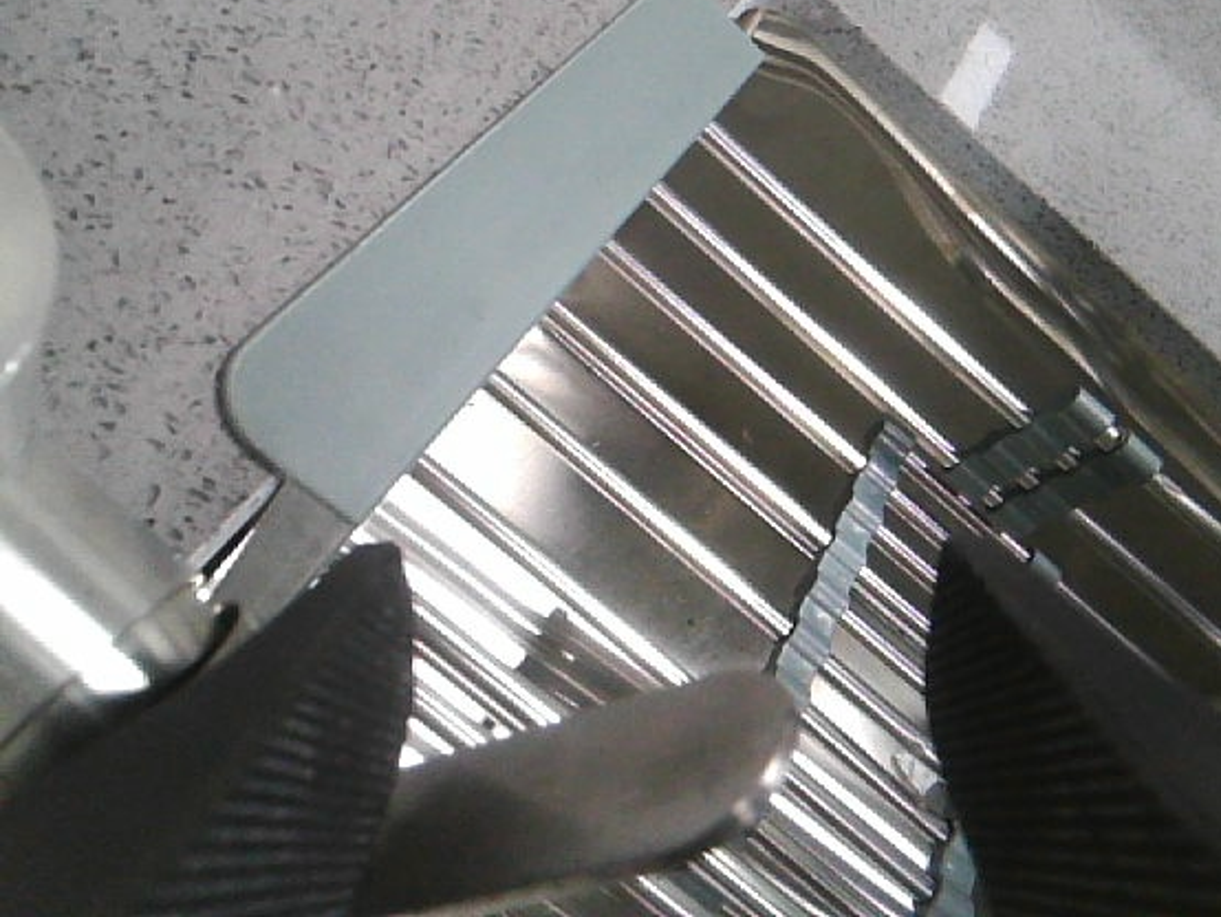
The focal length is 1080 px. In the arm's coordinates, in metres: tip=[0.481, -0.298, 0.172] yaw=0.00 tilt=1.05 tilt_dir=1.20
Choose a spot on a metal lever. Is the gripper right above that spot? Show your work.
Metal lever: pixel (598, 774)
Spot straight below the gripper: (399, 755)
Error right in the image ≈ -0.014 m (measured in the arm's xy plane; from this camera angle, the point appears right of the landing spot)
Error up in the image ≈ -0.020 m
Image right, in the arm's axes = (cos(yaw), sin(yaw)) = (cos(0.00), sin(0.00)) = (1.000, 0.000)
Image up, in the arm's axes = (-sin(yaw), cos(yaw)) = (0.000, 1.000)
Move = error right · image right + error up · image up = -0.014 · (1.000, 0.000) + (-0.020) · (0.000, 1.000) = (-0.014, -0.020) m
Goal = tip + move = (0.481, -0.298) + (-0.014, -0.020) = (0.467, -0.318) m
Distance to move = √((-0.014)² + (-0.020)²) = 0.024 m
Lined up (within 0.02 m)? 0.024 ≥ 0.02, so no
